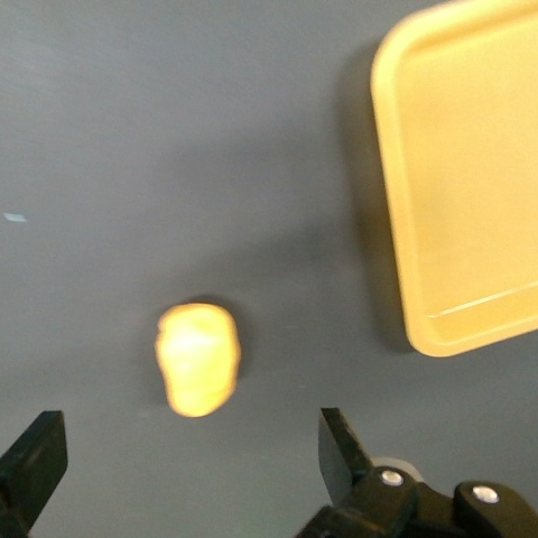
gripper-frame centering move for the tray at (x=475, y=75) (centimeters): right by 19.2, up by 19.1
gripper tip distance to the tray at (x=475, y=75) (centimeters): 31.5
